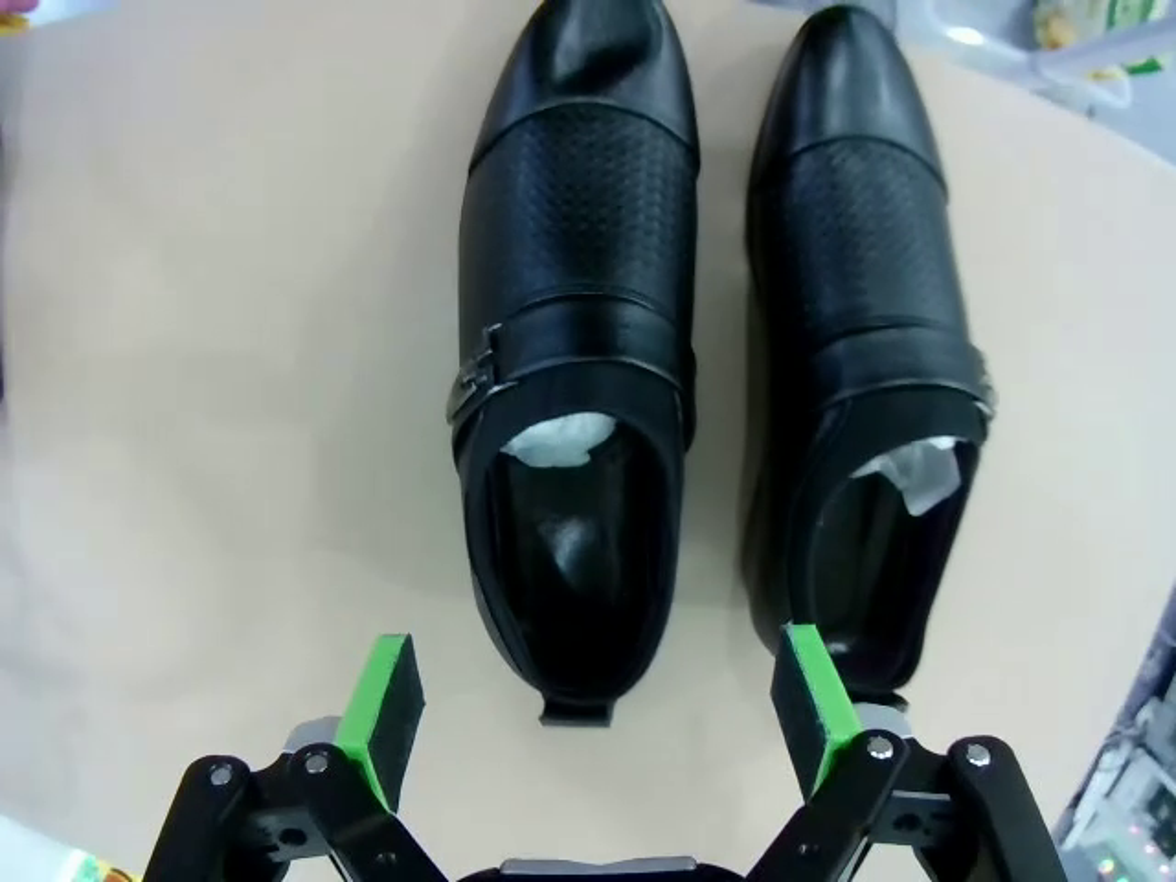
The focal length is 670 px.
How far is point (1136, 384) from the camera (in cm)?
28.2
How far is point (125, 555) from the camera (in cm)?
29.0
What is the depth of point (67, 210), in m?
0.239
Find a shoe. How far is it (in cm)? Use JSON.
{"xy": [574, 390], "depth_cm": 18.4}
